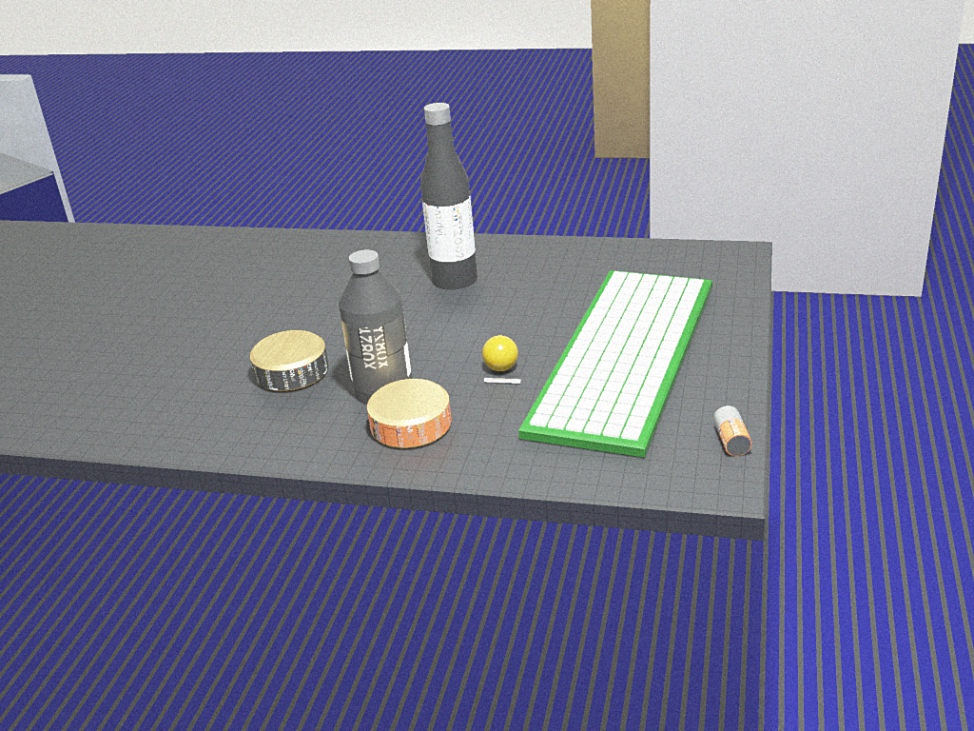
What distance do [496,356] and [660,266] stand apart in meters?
0.324

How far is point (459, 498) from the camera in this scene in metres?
1.061

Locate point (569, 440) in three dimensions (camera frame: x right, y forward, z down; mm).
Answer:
(82, 1097, 74)

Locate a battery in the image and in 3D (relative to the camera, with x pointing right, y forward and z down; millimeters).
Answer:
(732, 431), at (237, 1061, 64)

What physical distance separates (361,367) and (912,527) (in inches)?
63.00

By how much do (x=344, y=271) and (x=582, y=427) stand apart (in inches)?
20.08

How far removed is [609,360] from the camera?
120.4 cm

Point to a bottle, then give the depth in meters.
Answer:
(373, 327), 1.142 meters

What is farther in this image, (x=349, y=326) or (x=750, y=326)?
(x=750, y=326)

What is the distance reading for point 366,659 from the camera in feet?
7.029

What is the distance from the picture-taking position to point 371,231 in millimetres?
1581

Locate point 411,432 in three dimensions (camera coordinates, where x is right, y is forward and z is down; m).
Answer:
(-0.076, 1.107, 0.068)

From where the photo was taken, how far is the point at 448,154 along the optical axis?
4.365ft

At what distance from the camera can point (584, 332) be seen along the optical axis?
49.55 inches

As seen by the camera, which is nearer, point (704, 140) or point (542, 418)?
point (542, 418)

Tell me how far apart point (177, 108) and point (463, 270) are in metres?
4.215

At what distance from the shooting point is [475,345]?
4.218ft

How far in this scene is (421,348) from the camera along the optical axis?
1290 mm

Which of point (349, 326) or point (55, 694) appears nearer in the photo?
point (349, 326)
